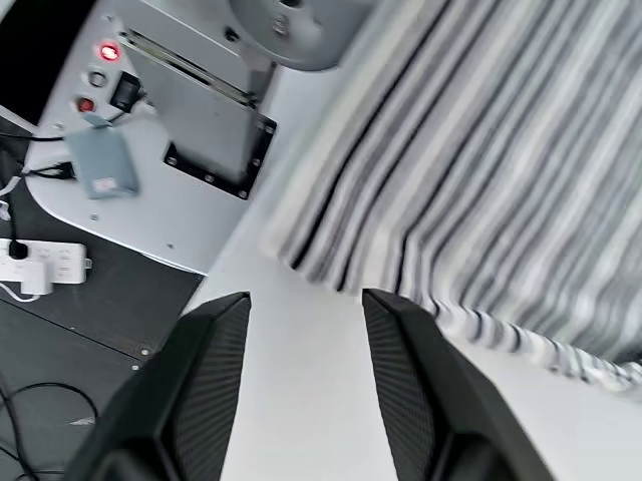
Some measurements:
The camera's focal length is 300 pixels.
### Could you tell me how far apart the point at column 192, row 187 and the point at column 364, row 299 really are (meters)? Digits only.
0.557

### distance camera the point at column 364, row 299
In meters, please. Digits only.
0.117

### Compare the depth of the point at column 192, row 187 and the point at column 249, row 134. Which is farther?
point at column 192, row 187

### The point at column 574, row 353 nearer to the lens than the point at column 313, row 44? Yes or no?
yes

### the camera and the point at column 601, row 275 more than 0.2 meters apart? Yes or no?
no

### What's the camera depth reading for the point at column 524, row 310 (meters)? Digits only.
0.132

